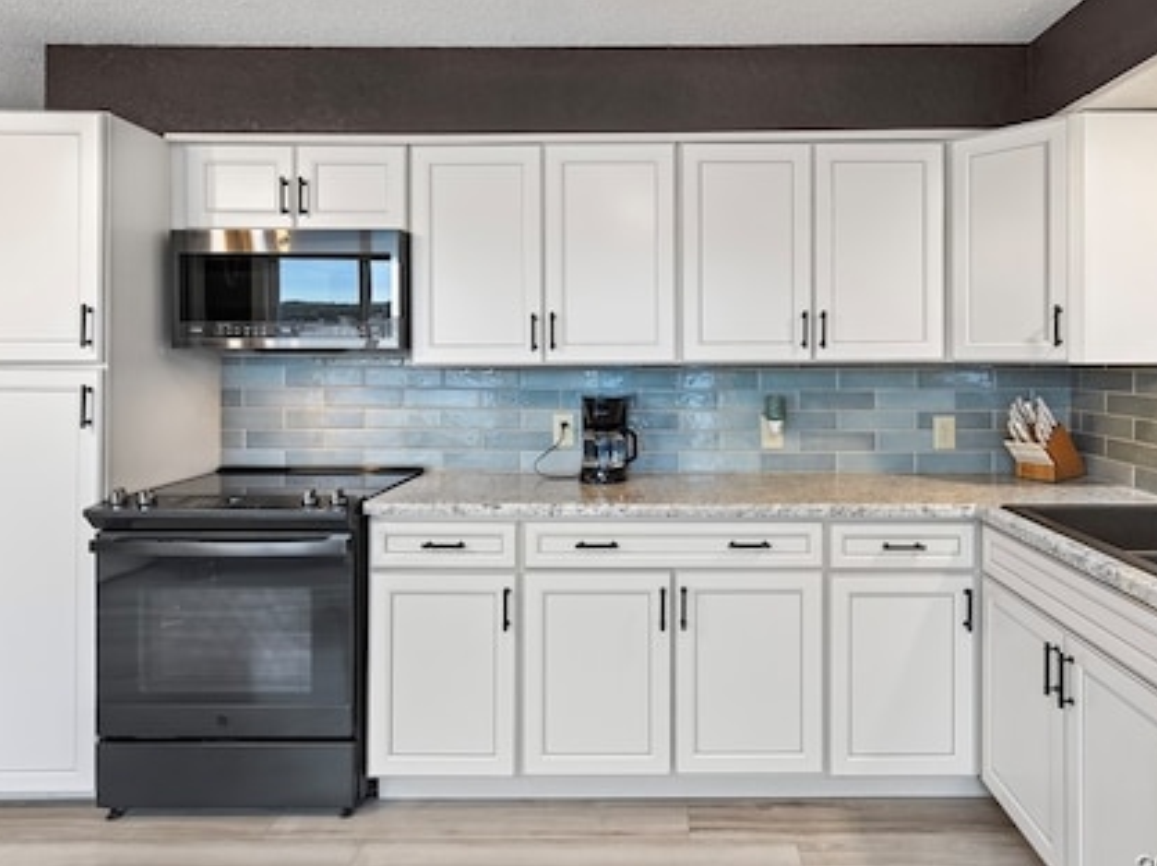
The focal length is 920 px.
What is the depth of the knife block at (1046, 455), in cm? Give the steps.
Edges: (1013, 473), (1081, 455)
Physical size ≈ 23.0 cm
Apparent size = √((1081 - 1013)² + (473 - 455)²) = 70 px
Distance = focal length · physical size / apparent size = 920 · 23.0 / 70 = 302.3 cm
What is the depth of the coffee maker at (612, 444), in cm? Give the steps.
Edges: (610, 395), (608, 484)
Physical size ≈ 29.5 cm
Apparent size = √((610 - 608)² + (484 - 395)²) = 89 px
Distance = focal length · physical size / apparent size = 920 · 29.5 / 89 = 304.9 cm
